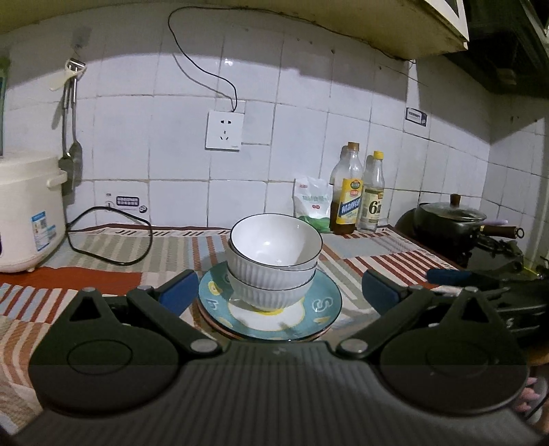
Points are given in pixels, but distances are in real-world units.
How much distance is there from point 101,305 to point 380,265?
55.9 centimetres

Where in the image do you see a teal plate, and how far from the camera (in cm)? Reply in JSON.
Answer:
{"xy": [323, 305], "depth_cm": 34.3}

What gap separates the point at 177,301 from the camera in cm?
11.4

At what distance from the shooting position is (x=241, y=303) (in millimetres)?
341

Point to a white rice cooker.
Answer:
[27, 213]

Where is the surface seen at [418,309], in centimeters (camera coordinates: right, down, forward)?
(5.1, 3.5, 7.7)

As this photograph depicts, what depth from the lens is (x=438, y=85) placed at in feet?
2.476

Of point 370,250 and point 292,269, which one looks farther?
point 370,250

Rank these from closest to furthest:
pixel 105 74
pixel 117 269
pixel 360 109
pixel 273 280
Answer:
pixel 273 280
pixel 117 269
pixel 105 74
pixel 360 109

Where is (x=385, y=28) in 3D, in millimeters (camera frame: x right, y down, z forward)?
(280, -476, 496)

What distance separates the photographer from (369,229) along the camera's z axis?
2.417 feet

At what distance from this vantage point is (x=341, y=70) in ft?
2.055

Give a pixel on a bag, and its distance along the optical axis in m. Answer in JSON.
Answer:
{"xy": [312, 202], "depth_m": 0.689}

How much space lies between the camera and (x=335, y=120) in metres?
0.669

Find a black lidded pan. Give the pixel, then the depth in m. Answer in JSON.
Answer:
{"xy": [453, 220], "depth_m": 0.625}

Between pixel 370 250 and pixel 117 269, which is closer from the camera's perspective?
pixel 117 269

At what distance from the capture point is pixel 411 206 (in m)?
0.871

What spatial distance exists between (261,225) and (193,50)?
0.455 m

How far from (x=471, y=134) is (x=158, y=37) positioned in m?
1.267

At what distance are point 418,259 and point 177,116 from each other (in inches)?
27.28

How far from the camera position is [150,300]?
8.6 centimetres
